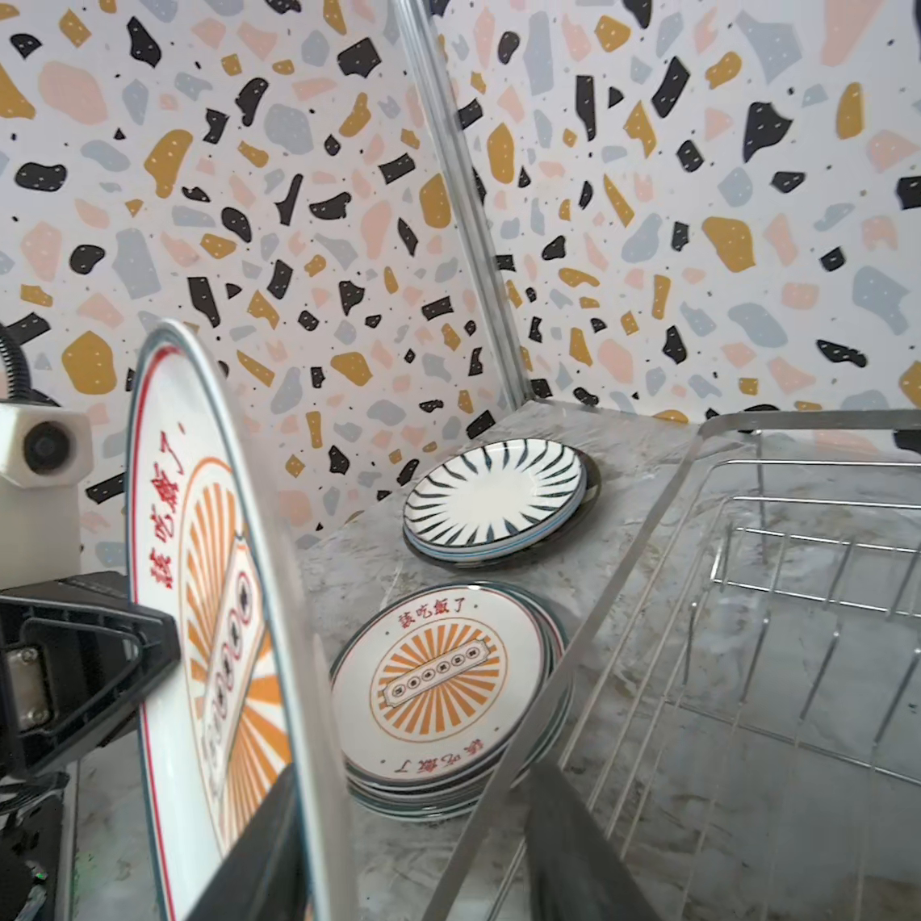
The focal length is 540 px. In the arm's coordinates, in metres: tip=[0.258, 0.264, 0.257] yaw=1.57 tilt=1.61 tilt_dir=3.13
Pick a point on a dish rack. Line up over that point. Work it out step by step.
Dish rack: pixel (881, 755)
Spot straight below the gripper: (414, 790)
Error right in the image ≈ 0.188 m
Error up in the image ≈ 0.142 m
Image right, in the arm's axes = (cos(yaw), sin(yaw)) = (cos(1.57), sin(1.57)) = (0.001, 1.000)
Image up, in the arm's axes = (-sin(yaw), cos(yaw)) = (-1.000, 0.001)
Move = error right · image right + error up · image up = 0.188 · (0.001, 1.000) + 0.142 · (-1.000, 0.001) = (-0.142, 0.188) m
Goal = tip + move = (0.258, 0.264) + (-0.142, 0.188) = (0.116, 0.452) m
Length of the move = √((-0.142)² + 0.188²) = 0.236 m
Lined up to begin with (within 0.02 m)? 0.236 ≥ 0.02, so no
